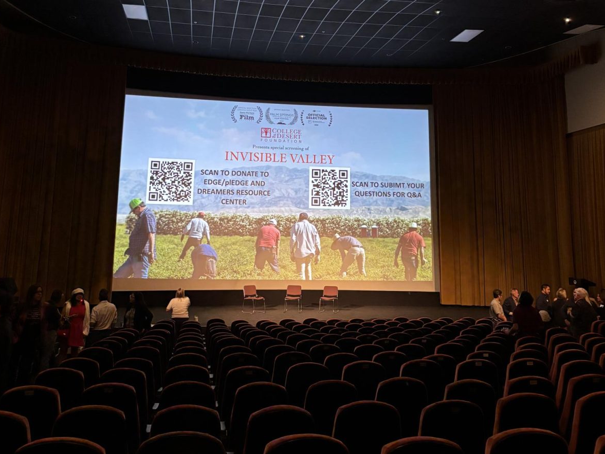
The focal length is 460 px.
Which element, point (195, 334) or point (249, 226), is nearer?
point (195, 334)

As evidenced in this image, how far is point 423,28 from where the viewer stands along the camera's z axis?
11.0m

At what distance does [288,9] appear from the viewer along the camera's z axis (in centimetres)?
1016

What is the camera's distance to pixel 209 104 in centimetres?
1241

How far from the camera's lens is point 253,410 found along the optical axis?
298cm

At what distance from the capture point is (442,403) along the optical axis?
2504 mm

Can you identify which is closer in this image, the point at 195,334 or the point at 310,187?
the point at 195,334

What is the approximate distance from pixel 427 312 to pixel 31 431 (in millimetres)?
10923

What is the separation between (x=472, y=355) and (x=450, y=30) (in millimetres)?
9127

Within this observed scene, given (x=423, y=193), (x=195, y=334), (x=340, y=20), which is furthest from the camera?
(x=423, y=193)

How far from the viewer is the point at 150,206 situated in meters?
11.7

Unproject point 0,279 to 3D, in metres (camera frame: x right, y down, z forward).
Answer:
(-5.74, 1.01, 8.66)

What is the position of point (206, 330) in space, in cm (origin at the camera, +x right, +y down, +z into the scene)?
(-173, 186, 817)

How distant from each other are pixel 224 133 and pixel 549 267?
31.2 feet

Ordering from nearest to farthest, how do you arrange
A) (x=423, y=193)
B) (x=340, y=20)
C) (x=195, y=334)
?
(x=195, y=334) < (x=340, y=20) < (x=423, y=193)

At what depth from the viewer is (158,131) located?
12.0 metres

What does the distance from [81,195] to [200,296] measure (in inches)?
154

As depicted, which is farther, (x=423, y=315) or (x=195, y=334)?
(x=423, y=315)

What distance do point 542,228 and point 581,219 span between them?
966 mm

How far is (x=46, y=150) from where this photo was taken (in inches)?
438

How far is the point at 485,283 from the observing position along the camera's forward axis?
12569 mm

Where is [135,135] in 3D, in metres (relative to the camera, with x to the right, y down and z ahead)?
(-4.38, -2.39, 11.96)

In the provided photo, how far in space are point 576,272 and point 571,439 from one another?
35.6ft
